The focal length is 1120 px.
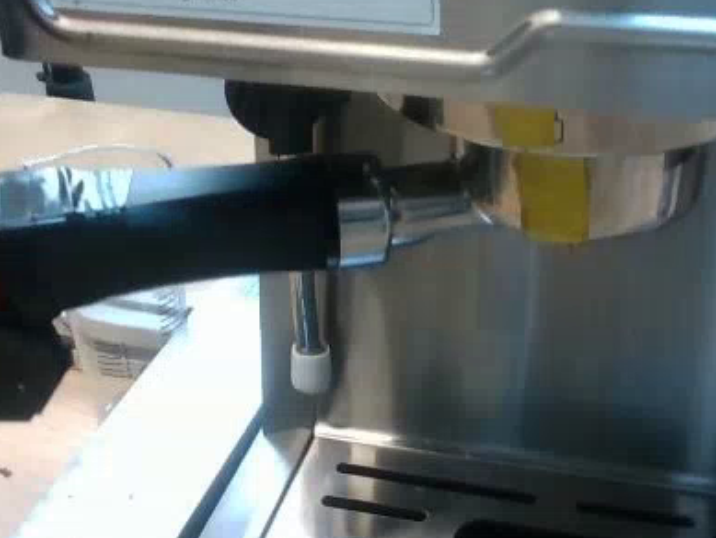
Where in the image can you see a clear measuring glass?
(122, 330)

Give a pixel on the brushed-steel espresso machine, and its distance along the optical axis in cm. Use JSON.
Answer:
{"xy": [619, 365], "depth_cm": 33.8}

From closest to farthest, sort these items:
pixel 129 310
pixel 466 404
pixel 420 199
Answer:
pixel 420 199 < pixel 466 404 < pixel 129 310

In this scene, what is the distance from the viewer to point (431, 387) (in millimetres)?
362

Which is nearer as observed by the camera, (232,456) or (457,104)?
(457,104)

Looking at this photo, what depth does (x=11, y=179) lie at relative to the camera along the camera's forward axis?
248 mm

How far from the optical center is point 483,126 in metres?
0.217

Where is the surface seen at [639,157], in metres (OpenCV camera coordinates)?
(0.060, -0.024, 0.238)

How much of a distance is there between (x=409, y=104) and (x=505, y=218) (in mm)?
50

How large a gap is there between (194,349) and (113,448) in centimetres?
6.2

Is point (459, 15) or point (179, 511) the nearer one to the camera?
point (459, 15)

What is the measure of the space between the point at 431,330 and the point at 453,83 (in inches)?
6.50

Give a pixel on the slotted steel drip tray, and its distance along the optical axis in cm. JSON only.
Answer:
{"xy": [400, 524], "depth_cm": 34.3}

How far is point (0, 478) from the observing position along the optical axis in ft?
1.516

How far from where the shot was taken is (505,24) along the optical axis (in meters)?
0.187

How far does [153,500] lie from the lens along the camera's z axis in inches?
14.46

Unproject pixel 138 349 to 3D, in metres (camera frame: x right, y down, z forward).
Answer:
(-0.085, 0.032, 0.449)

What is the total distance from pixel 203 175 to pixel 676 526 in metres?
0.183

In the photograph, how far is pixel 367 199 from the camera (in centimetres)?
25.9

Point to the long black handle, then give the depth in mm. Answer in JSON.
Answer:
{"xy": [181, 229], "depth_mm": 245}

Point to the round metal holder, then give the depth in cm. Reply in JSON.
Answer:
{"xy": [619, 192], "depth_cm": 24.4}

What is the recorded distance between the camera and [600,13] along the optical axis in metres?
0.182
